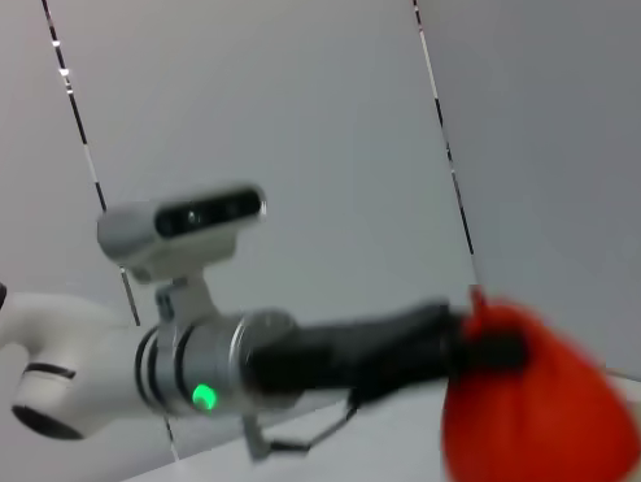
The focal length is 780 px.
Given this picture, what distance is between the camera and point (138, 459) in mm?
871

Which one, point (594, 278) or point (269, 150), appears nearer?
point (594, 278)

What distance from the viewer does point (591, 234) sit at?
75.3cm

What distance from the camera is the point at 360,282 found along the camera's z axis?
937 millimetres

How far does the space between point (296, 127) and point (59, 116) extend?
0.821 feet

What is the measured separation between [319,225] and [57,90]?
31.1 centimetres

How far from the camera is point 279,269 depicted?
35.71 inches

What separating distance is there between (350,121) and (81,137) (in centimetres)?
29.7

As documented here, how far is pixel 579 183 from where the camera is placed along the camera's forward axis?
2.458 feet

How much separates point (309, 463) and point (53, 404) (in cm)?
30.9

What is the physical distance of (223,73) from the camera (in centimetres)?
88.0

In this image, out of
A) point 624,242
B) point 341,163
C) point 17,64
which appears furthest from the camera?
point 341,163

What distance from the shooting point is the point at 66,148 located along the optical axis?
2.741 ft

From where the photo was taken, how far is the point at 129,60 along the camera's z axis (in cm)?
85.1

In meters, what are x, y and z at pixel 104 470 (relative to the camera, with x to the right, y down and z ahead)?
(-0.232, 0.248, 0.861)

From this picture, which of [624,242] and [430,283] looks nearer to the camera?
[624,242]

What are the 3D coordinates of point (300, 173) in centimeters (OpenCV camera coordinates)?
(-2.3, -7.8, 90.9)

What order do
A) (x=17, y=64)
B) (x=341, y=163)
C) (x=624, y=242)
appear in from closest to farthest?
(x=624, y=242)
(x=17, y=64)
(x=341, y=163)

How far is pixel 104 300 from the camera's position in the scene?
0.852 meters

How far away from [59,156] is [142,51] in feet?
0.461

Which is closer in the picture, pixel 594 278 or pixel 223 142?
pixel 594 278

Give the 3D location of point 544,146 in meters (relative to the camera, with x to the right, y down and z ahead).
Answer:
(0.225, -0.095, 0.784)

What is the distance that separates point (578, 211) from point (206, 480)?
45.1 cm
